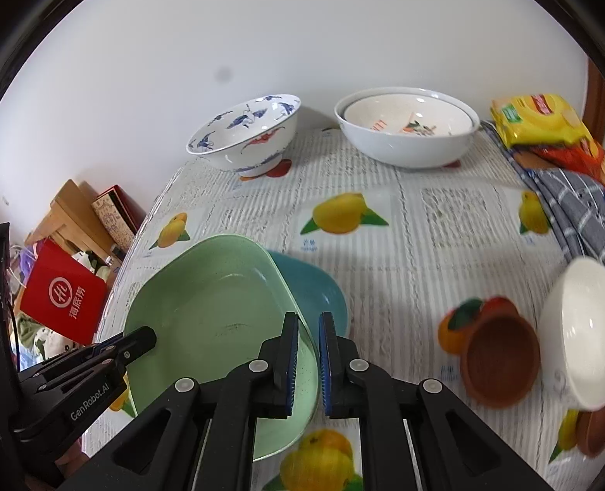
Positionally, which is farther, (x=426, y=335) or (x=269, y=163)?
(x=269, y=163)

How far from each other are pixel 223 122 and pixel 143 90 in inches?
9.30

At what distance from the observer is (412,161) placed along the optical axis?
0.241m

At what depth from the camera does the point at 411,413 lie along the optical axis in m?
0.058

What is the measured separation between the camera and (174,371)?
0.479ft

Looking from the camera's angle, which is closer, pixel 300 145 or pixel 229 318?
pixel 229 318

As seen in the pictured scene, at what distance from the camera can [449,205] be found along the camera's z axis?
8.83 inches

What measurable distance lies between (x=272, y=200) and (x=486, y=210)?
0.856ft

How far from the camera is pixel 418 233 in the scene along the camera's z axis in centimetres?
21.5

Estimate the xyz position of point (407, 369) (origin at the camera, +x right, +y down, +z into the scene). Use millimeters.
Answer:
(78, 91, 148)

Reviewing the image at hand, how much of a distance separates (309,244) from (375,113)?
0.253m

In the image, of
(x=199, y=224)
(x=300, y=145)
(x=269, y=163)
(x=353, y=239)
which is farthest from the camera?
(x=300, y=145)

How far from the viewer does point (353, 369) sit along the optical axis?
7.3cm

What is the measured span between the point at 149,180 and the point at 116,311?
41.7 centimetres

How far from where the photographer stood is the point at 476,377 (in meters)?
0.113

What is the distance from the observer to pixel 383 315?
17.9 cm

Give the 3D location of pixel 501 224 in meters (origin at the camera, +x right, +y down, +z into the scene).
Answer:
(0.217, -0.027, 0.194)

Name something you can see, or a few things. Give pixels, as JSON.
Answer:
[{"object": "red-orange packet", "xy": [575, 156]}]
